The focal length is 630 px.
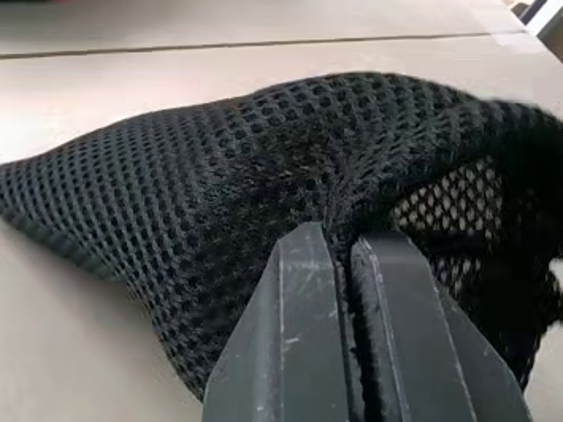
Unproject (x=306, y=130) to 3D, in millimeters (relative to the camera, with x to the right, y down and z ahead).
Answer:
(5, -15, 121)

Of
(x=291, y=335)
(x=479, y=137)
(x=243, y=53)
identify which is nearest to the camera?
(x=291, y=335)

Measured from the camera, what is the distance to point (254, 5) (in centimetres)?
35.6

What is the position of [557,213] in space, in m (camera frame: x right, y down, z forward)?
(0.051, 0.000, 0.116)

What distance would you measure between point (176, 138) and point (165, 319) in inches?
1.62

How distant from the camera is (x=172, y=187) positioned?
13.3 centimetres

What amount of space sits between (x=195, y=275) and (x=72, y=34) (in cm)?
17.6

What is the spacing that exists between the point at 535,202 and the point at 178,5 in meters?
0.245

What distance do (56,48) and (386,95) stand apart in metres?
0.177

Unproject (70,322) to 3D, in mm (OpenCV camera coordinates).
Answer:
(-63, 33, 186)

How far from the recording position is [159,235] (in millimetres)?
131

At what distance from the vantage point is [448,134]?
10.0 centimetres

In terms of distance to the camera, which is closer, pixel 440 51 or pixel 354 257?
pixel 354 257

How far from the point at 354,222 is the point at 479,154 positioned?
0.027m

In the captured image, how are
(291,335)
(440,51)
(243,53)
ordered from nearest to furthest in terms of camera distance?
(291,335), (243,53), (440,51)

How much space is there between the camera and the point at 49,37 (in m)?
0.252

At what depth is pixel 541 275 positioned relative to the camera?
0.396 feet

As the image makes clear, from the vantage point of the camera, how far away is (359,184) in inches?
3.84

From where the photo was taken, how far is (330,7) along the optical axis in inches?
16.07

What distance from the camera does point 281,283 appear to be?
7.3 cm

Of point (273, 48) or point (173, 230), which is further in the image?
point (273, 48)

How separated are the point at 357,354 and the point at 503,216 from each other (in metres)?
0.060

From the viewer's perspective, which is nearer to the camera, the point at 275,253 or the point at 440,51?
the point at 275,253
